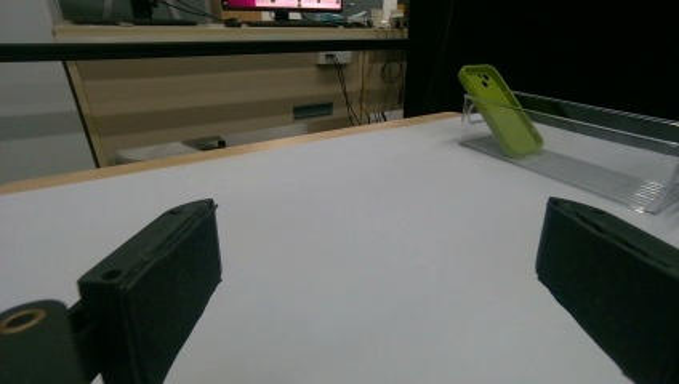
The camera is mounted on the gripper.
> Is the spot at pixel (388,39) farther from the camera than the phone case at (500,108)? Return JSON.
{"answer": true}
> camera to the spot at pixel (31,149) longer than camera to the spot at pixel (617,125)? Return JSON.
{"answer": true}
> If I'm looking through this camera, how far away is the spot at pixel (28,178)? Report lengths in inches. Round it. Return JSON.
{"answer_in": 46}
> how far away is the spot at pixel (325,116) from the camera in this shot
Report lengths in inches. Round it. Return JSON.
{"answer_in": 68}
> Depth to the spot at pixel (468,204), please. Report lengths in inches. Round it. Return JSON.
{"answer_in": 14}
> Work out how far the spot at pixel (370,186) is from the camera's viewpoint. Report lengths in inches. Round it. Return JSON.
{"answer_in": 15}
